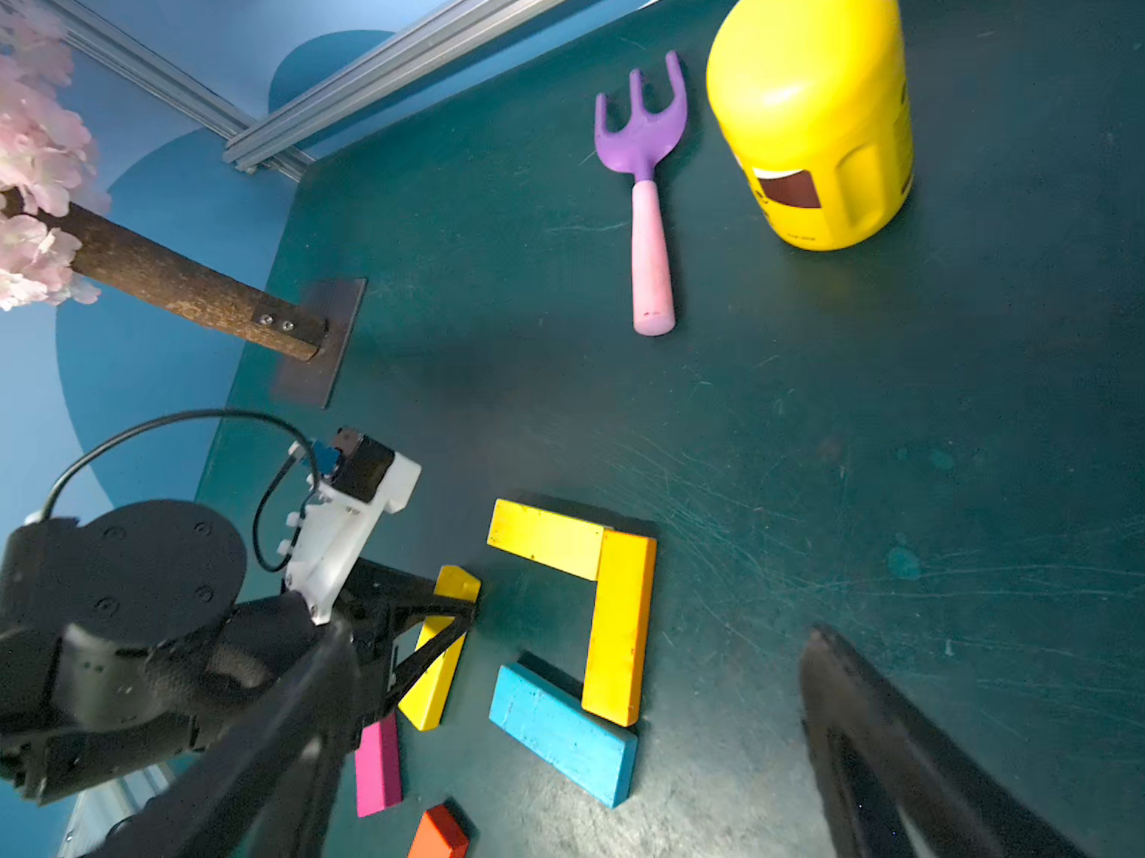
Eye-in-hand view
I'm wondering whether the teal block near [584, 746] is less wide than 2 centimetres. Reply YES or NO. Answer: NO
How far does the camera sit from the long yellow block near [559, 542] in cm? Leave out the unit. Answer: 31.7
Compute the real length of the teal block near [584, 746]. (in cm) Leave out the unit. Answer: 9.2
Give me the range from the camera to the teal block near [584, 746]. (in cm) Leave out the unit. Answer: 26.9
